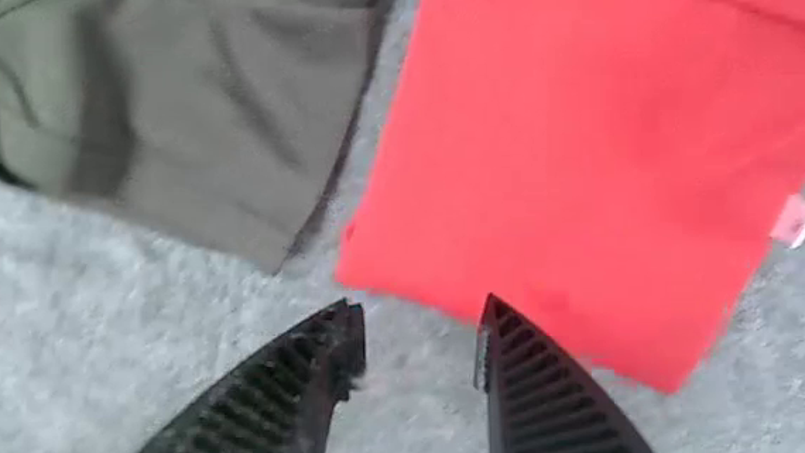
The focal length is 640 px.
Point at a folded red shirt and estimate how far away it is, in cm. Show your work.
Location: (607, 120)
Endpoints: (408, 52), (802, 183)
Size in pixels = sqrt((802 - 408)^2 + (183 - 52)^2) = 415 px
Actual size: about 14.3 cm
Depth = focal length * actual size / size in pixels = 640 * 14.3 / 415 = 22.1 cm
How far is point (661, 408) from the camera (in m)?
0.289
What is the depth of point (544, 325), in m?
0.246
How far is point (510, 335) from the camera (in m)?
0.123
